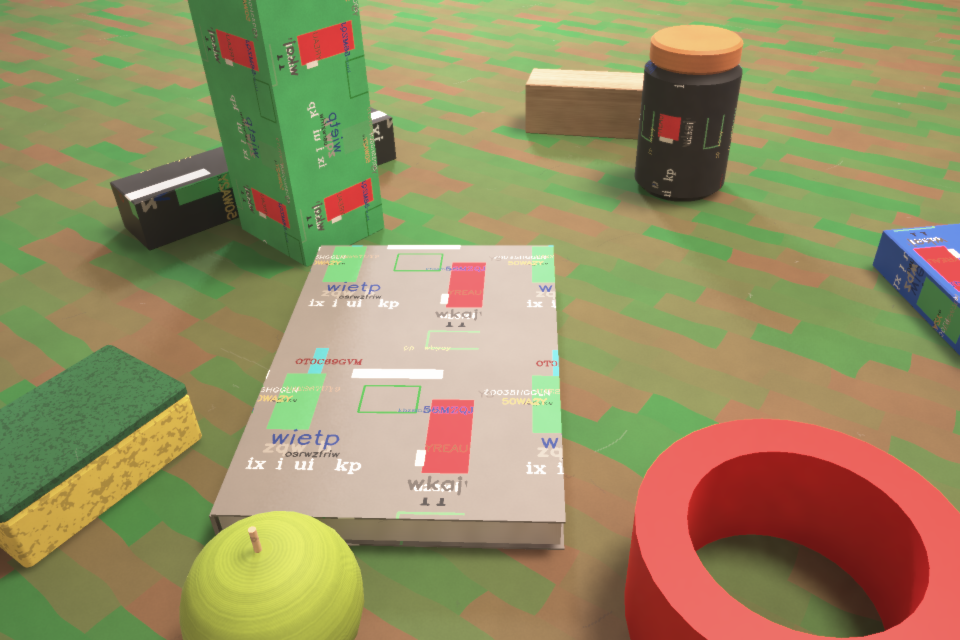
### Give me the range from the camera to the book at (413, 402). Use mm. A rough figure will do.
Roughly 368 mm from the viewpoint.

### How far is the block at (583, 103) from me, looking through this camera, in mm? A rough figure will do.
About 631 mm from the camera.

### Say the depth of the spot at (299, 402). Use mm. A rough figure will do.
Depth: 371 mm.

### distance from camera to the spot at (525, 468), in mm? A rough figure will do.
It's 333 mm away.

